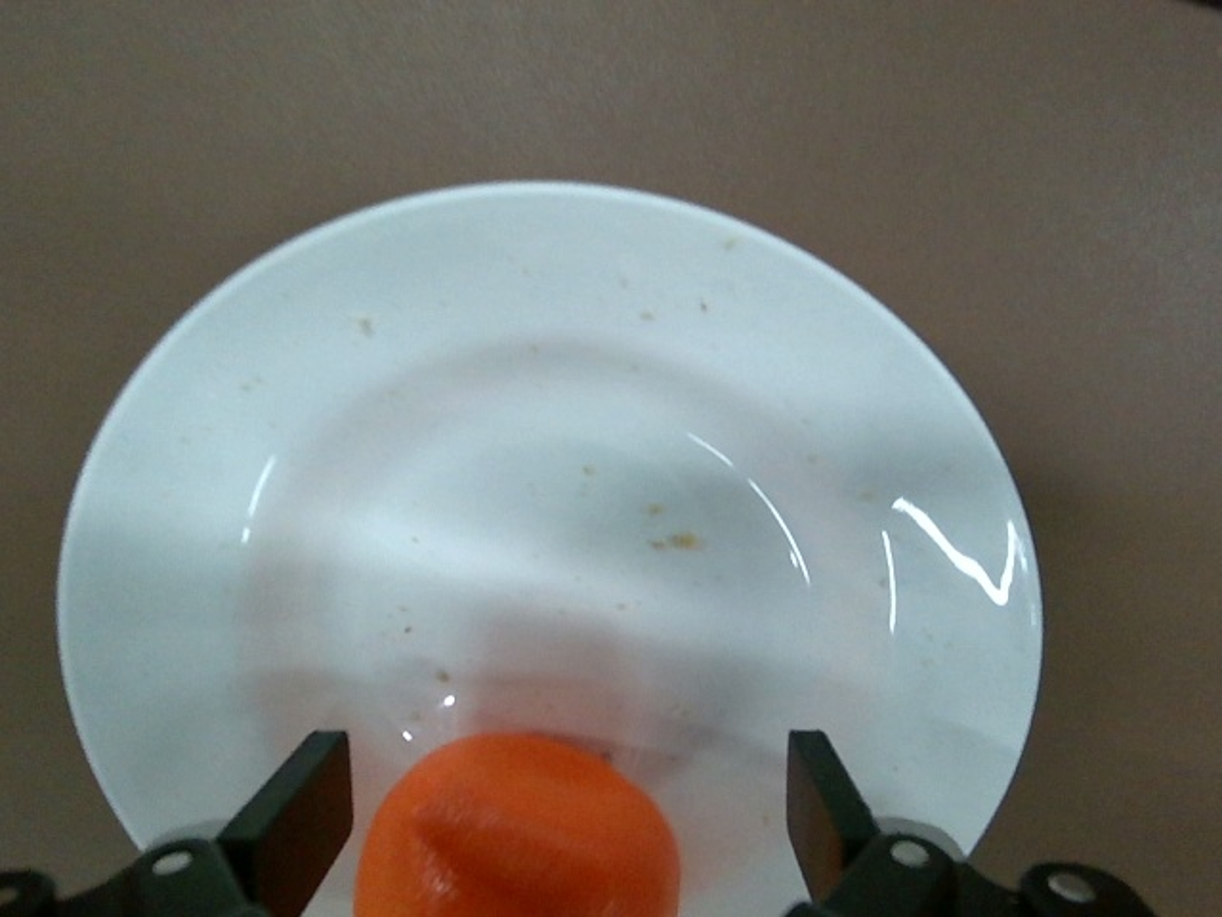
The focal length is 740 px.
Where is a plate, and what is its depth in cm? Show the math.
Location: (575, 421)
Edge pixels: (63, 550), (1032, 550)
Size in pixels = 1032 - 63 = 969 px
Real size ≈ 23.2 cm
Depth = focal length * real size / size in pixels = 740 * 23.2 / 969 = 17.7 cm
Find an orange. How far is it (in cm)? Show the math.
Location: (520, 828)
Edge pixels: (371, 825), (669, 825)
Size in pixels = 669 - 371 = 298 px
Real size ≈ 7.5 cm
Depth = focal length * real size / size in pixels = 740 * 7.5 / 298 = 18.6 cm
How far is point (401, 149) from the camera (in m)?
0.171
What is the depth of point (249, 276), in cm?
16.3
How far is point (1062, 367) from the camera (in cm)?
18.9
